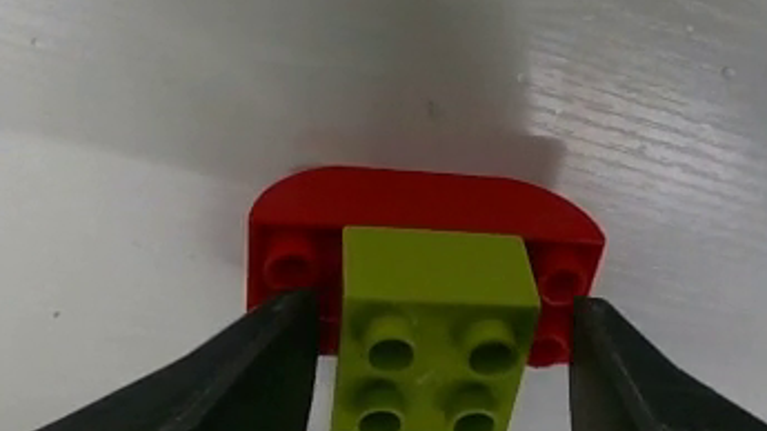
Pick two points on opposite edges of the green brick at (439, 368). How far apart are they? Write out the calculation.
True size ≈ 2.9 cm
Edges: (339, 362), (521, 374)
Apparent size = √((521 - 339)² + (374 - 362)²) = 182 px
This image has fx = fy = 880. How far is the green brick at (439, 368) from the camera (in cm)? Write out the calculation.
Distance from the camera = focal length × true size / apparent size = 880 × 2.9 / 182 = 14.0 cm
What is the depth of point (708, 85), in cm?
16.3
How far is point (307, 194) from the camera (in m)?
0.154
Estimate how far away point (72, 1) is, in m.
0.140
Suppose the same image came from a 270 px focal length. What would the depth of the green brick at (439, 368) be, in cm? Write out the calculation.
Distance from the camera = focal length × true size / apparent size = 270 × 2.9 / 182 = 4.3 cm
